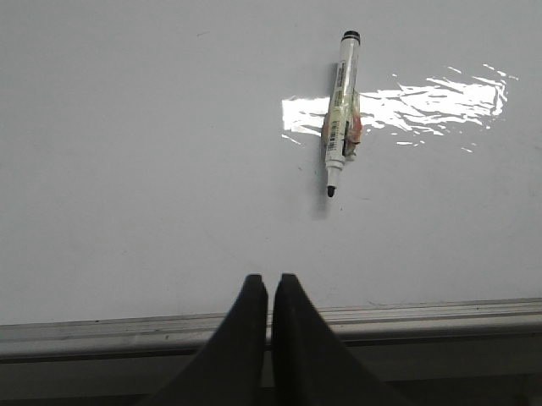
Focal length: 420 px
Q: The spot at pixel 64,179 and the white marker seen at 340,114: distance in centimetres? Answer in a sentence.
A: Measured point to point, the spot at pixel 64,179 and the white marker seen at 340,114 are 21.5 centimetres apart.
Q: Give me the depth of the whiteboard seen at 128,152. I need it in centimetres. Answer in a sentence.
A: The whiteboard seen at 128,152 has a depth from the camera of 32.9 centimetres.
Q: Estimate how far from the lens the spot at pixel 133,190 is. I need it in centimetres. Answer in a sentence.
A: Relative to the camera, the spot at pixel 133,190 sits at a depth of 31.8 centimetres.
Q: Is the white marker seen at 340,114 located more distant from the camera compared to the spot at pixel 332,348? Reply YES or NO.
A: YES
